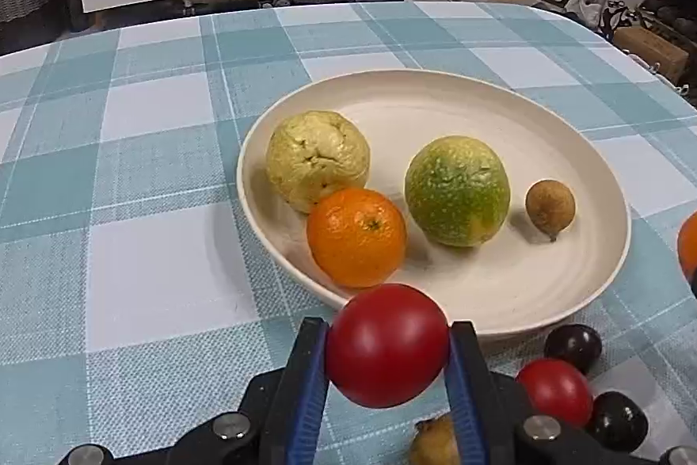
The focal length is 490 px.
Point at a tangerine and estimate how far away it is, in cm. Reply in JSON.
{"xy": [358, 238], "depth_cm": 20.4}
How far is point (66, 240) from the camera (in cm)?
22.9
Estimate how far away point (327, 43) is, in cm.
43.9
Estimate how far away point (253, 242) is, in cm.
24.9
